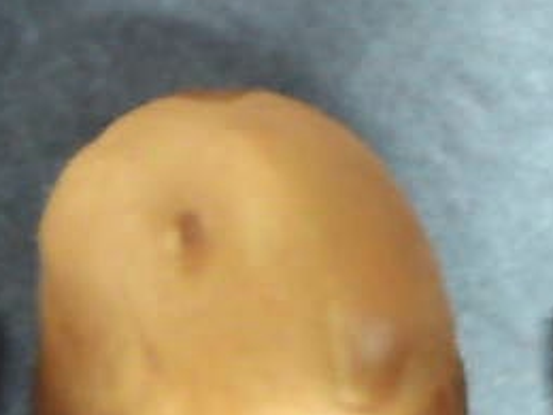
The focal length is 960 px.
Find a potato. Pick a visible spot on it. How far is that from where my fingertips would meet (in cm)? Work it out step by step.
Where the fingertips would meet: pixel (274, 343), depth ≈ 13.3 cm
Potato: pixel (249, 382), depth ≈ 10.6 cm
Ahead = object depth - fingertip depth = 10.6 - 13.3 = -2.7 cm
Right of the fingertips ≈ -0.3 cm
Down from the fingertips ≈ -0.1 cm
Straight-line distance = √(ahead² + right² + down²) = √((-2.7)² + (-0.3)² + (-0.1)²) = 2.7 cm
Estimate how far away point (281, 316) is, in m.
0.108
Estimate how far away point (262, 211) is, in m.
0.112
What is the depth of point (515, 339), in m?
0.167
